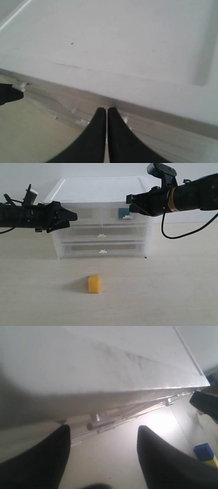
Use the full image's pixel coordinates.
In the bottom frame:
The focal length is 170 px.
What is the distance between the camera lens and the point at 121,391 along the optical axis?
62 mm

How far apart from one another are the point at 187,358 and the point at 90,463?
0.871 ft

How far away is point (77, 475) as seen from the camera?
30.1 centimetres

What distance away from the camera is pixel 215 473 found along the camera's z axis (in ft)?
0.202

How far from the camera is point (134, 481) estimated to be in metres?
0.395

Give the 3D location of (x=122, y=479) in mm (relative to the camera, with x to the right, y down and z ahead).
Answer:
(30, 175, 371)

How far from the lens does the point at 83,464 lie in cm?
31.9

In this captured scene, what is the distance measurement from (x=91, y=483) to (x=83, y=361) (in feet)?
1.022

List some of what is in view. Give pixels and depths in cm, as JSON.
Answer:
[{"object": "small blue block", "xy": [204, 451], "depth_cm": 77.7}]

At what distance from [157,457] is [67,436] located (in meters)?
0.056

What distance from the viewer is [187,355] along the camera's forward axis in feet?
1.014

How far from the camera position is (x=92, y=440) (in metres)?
0.363

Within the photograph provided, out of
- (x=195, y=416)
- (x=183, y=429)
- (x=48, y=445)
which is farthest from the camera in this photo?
(x=195, y=416)

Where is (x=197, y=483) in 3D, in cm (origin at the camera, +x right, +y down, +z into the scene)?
(2.7, 2.6, 5.2)

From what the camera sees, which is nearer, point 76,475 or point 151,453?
point 151,453

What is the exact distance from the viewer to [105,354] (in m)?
0.064

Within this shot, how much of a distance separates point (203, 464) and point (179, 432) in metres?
0.743

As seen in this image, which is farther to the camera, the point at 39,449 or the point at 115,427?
the point at 115,427
